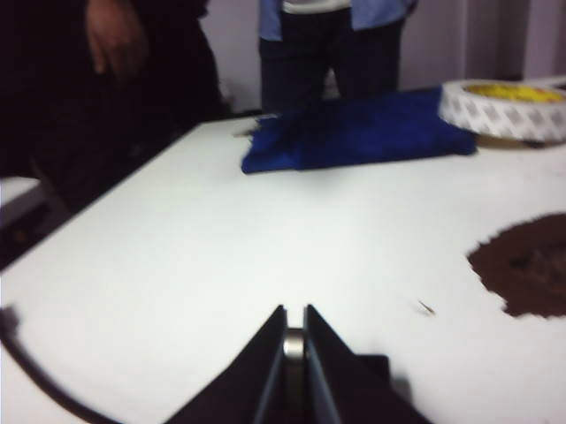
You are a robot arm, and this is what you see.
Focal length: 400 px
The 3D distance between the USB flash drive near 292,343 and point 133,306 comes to 16.3 centimeters.
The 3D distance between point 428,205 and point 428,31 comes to 303.3 centimeters.
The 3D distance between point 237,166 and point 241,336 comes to 23.7 centimeters.
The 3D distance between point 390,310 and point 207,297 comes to 9.5 centimeters.
